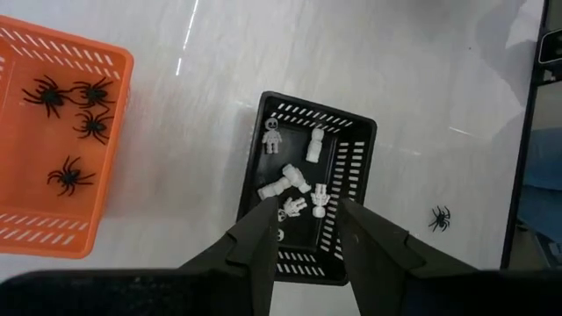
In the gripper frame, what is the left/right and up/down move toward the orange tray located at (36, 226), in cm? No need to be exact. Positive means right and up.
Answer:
(-20, -7)
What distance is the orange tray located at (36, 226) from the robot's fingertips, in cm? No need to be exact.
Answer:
23
